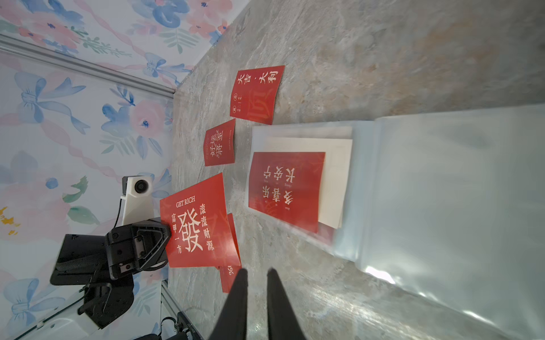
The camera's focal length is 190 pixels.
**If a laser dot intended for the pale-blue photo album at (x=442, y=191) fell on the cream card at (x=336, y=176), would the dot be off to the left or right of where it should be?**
left

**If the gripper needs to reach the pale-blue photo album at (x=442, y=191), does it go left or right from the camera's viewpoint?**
right

